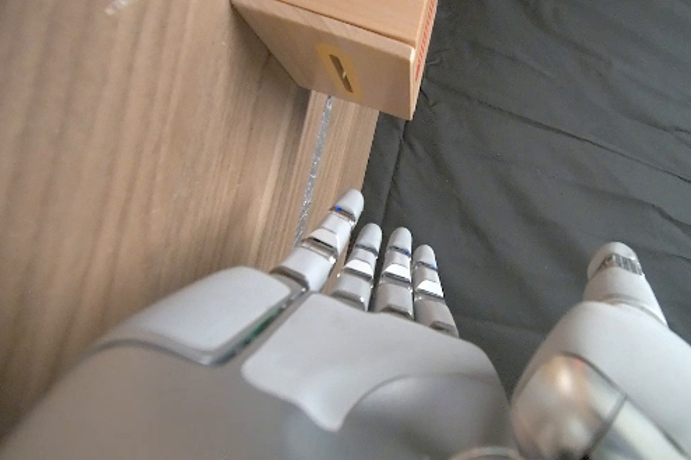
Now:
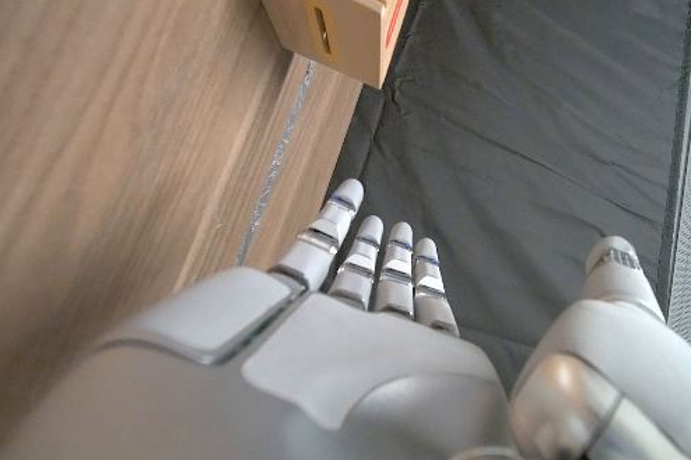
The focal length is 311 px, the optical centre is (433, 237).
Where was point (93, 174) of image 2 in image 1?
[109, 329]
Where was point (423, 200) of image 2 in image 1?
[458, 196]
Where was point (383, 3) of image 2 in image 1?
[412, 44]
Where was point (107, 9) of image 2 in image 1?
[84, 158]
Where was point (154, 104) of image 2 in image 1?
[164, 223]
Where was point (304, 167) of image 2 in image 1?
[334, 188]
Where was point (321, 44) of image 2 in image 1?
[340, 83]
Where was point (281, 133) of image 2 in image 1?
[308, 171]
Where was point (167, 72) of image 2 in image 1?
[172, 183]
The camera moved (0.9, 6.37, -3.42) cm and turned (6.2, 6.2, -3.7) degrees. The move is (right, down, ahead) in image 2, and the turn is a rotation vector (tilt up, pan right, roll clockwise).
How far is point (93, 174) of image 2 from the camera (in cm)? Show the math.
Same point in image 1: (109, 329)
Lens distortion: small
With the camera's turn undone = (109, 329) rotated by (-6.2, -6.2, 3.7) degrees = (6, 356)
Parallax in y = 356 - 174 = 182 px
Pixels from centre = 356 - 237 = 119 px
Depth = (focal length * move down - pixels from centre * move ahead) / parallax = (311 * 6.37 - 119 * (-3.42)) / 182 = (1981.07 - (-406.98)) / 182 = 2388.05 / 182 = 13.1 cm
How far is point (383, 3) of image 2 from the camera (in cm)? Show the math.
Same point in image 1: (412, 44)
Lens distortion: small, but non-square pixels can throw off triangulation
Estimated depth: about 19.5 cm
